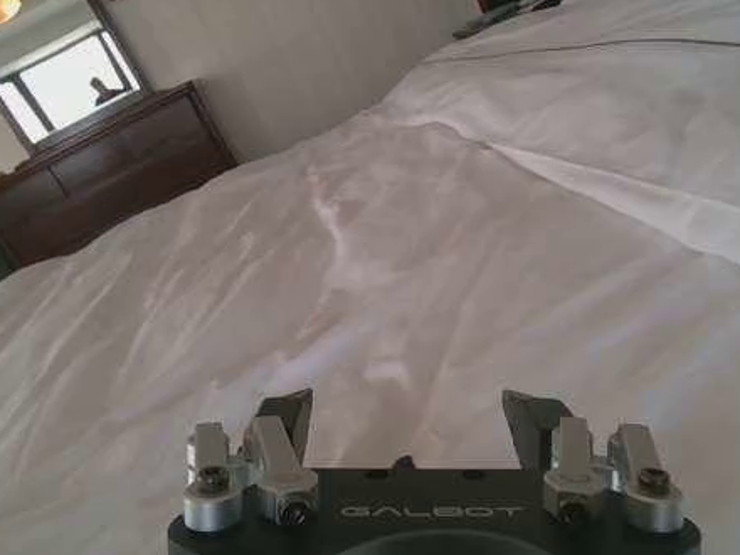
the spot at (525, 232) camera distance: 56.6 cm
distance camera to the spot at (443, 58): 142.1 cm
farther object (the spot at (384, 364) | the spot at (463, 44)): the spot at (463, 44)
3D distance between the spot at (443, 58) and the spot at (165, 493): 117.4 cm
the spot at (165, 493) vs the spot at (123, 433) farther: the spot at (123, 433)
